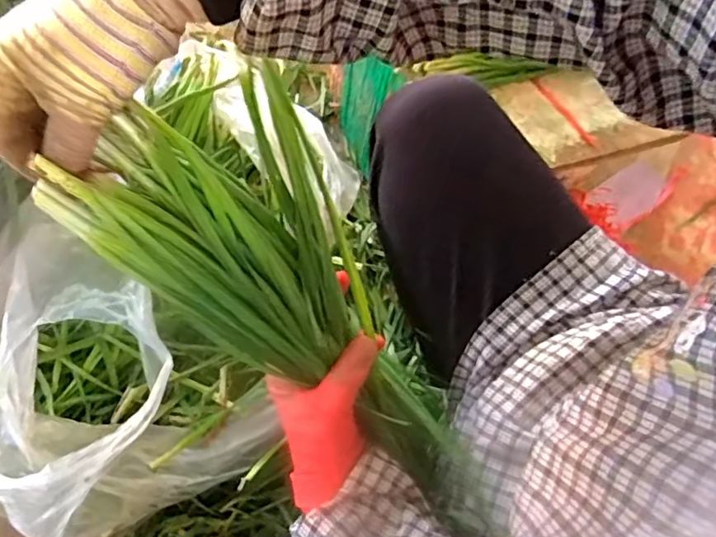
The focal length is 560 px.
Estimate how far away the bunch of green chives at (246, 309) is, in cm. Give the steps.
Edge pixels: (34, 163), (487, 518)
Actual span ≈ 39.4 cm
Span in pixels = √((487 - 34)² + (518 - 163)²) = 576 px
Distance from the camera = focal length × actual span / span in pixels = 560 × 39.4 / 576 = 38.3 cm
